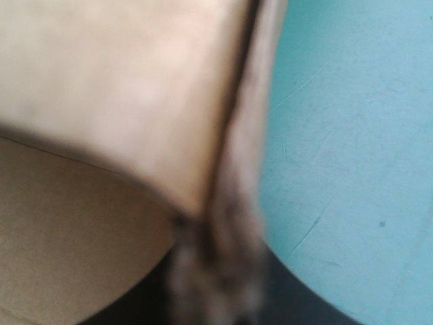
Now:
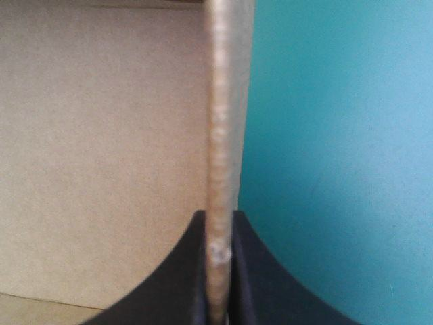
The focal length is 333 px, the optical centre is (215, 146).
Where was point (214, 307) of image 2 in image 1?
moved
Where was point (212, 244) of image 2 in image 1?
moved
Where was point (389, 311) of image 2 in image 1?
[284, 167]
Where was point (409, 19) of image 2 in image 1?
out of view
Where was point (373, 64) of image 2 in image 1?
out of view
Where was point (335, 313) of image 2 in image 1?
on the gripper
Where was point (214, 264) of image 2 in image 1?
moved
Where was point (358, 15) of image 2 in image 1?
out of view
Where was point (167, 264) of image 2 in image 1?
on the gripper
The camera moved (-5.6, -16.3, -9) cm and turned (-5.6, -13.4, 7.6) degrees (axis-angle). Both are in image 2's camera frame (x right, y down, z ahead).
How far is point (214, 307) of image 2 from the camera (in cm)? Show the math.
Match in image 1: it moved, so can't triangulate
Estimated depth ≈ 9.2 cm
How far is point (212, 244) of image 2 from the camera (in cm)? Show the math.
Match in image 1: it moved, so can't triangulate
Estimated depth ≈ 9.0 cm
